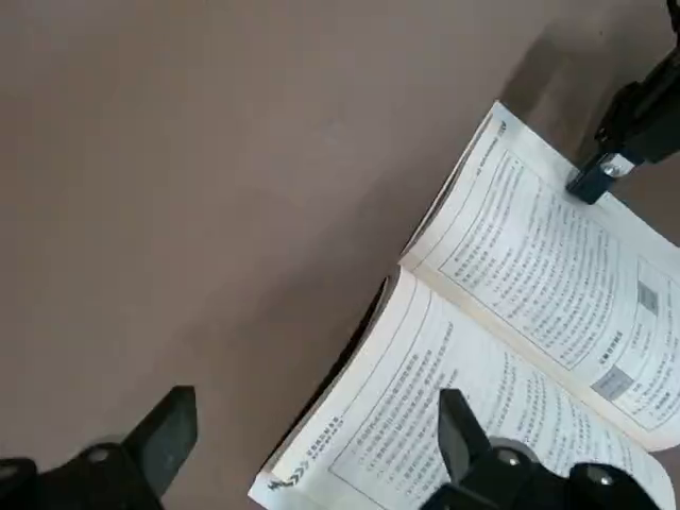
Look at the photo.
Query: How far do I shift left or right to line up with the book near (529, 298) (cm)?
Result: right by 13.2
Query: The book near (529, 298) is how far from the camera (cm)?
Result: 27.6
Query: Gripper vs the book near (529, 298) in the camera picture: move up or move down to point straight at it?
Result: up
